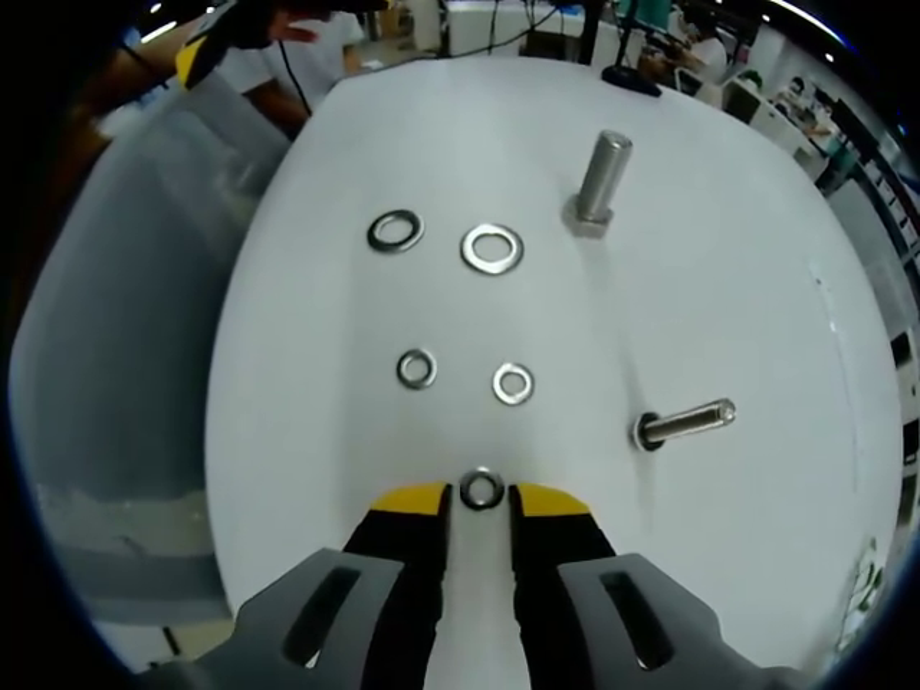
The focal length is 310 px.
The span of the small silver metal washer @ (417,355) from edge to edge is 18 mm.
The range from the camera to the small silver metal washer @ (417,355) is 143 mm.
